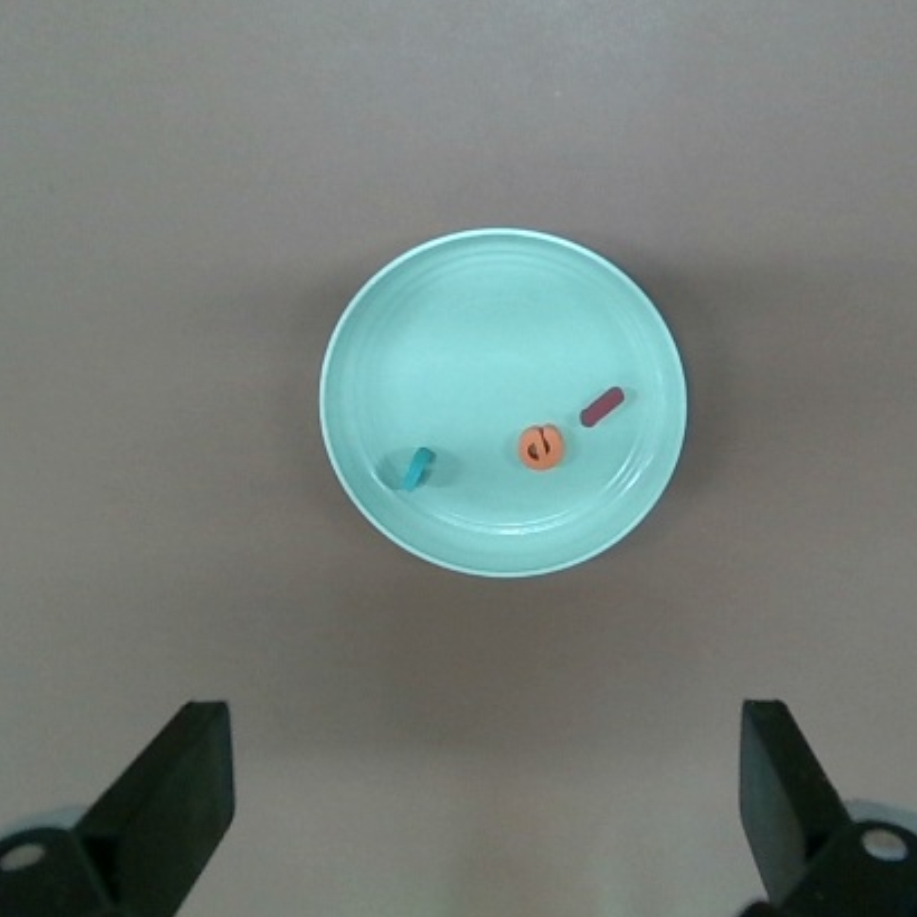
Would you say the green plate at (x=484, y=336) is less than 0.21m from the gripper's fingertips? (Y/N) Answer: N
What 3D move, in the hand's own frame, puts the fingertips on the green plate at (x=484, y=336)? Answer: left 0.023m, up 0.065m, forward 0.320m
